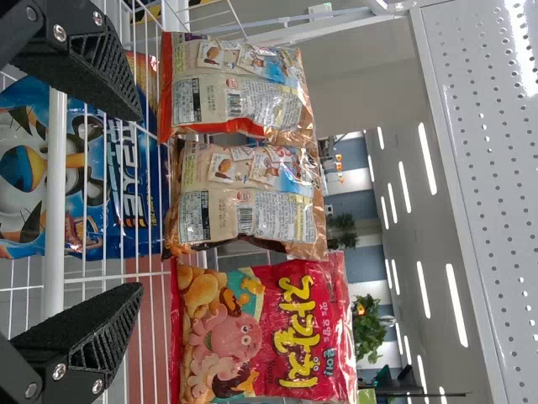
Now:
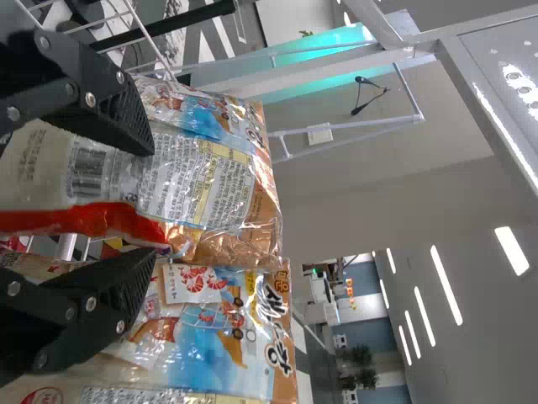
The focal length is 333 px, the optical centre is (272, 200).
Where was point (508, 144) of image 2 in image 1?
[427, 86]
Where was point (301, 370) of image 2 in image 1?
hidden
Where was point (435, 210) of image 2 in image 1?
[421, 94]
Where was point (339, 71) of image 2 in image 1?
[346, 27]
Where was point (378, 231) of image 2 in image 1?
[369, 113]
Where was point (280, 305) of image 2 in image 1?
[314, 162]
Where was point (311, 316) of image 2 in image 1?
hidden
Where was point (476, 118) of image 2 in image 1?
[418, 67]
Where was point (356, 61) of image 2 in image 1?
[357, 21]
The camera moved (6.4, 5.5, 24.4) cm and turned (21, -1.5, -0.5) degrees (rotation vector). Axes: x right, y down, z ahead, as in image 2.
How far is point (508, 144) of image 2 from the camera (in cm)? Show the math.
In image 1: (427, 86)
Lens distortion: small
Without the rotation = (427, 86) rotated by (-21, 1.5, 0.5) degrees = (430, 213)
Shift in x = 430 − 508 = -78 px
Pixels from centre = 430 − 272 = 158 px
Depth = (focal length × move right − pixels from centre × move ahead) / shift = (333 × 6.4 − 158 × 24.4) / (-78) = (2131.2 − 3855.2) / (-78) = -1724 / (-78) = 22.1 cm
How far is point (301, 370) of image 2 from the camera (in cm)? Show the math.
In image 1: hidden, so can't triangulate
Depth by eye ≈ 545.7 cm
